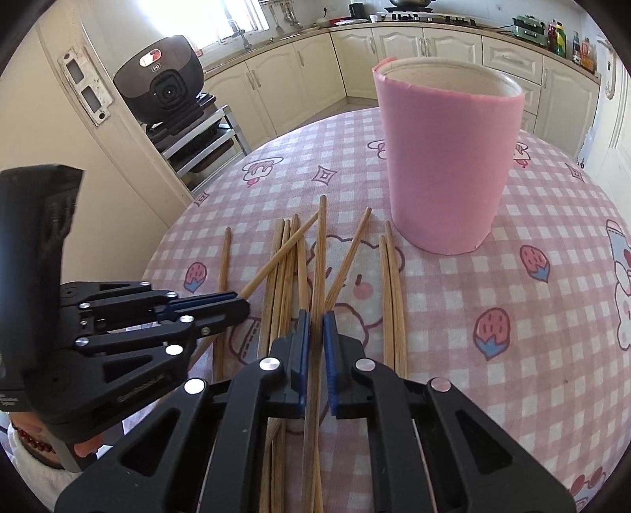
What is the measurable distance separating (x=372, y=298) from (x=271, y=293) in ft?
0.217

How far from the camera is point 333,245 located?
0.579 ft

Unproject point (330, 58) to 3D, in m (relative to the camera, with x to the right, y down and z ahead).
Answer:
(0.126, -1.616, 1.503)

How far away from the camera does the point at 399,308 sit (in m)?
0.134

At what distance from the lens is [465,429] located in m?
0.048

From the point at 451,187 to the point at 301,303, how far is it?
0.362 ft

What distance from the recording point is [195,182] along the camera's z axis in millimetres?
783

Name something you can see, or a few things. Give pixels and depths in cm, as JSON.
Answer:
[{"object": "metal rack", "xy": [202, 134], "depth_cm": 70.8}]

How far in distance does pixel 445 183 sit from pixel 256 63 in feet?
5.451

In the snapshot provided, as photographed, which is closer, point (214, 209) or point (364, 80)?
point (214, 209)

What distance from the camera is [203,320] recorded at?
0.127 metres

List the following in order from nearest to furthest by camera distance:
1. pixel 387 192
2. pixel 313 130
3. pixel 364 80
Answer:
pixel 387 192 < pixel 313 130 < pixel 364 80

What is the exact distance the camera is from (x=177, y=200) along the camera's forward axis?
0.339 m

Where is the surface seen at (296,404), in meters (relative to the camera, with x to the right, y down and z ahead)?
(-0.006, 0.045, 0.065)

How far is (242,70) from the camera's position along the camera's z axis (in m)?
1.131

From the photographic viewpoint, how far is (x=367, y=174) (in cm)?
21.0

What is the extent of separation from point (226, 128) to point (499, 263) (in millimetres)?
914

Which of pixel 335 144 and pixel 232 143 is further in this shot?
pixel 232 143
